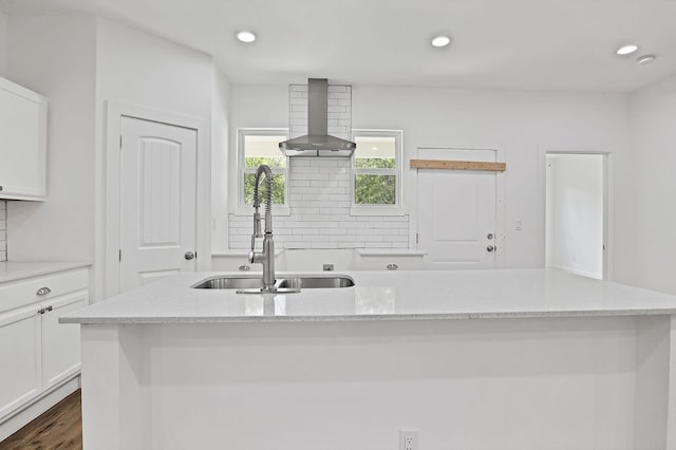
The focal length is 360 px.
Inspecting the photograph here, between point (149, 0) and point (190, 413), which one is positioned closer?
point (190, 413)

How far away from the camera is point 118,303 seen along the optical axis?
4.41 feet

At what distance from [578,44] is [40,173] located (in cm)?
458

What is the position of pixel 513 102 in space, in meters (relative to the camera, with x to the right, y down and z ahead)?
(2.12, -1.47, 4.33)

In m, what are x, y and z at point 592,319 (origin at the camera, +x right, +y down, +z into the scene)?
(1.06, 0.39, 1.50)

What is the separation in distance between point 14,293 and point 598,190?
6454 millimetres

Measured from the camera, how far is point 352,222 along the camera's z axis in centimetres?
419

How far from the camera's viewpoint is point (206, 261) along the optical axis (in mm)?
3357

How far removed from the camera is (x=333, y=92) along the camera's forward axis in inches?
163

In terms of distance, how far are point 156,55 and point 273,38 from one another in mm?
997

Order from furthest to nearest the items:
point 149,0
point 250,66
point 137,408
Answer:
1. point 250,66
2. point 149,0
3. point 137,408

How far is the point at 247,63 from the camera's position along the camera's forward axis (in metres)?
3.60

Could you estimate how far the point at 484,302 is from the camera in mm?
1376

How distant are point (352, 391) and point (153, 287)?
101 centimetres

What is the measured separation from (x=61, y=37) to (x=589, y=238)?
6595mm

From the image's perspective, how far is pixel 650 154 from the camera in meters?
4.21

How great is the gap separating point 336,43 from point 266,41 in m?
0.62

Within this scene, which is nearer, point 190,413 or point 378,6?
point 190,413

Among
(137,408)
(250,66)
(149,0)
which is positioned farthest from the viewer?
(250,66)

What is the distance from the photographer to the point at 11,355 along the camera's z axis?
77.5 inches

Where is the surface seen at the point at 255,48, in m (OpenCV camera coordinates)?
(-0.76, -1.63, 3.29)

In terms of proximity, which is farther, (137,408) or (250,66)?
(250,66)

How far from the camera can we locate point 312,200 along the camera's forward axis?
416 centimetres
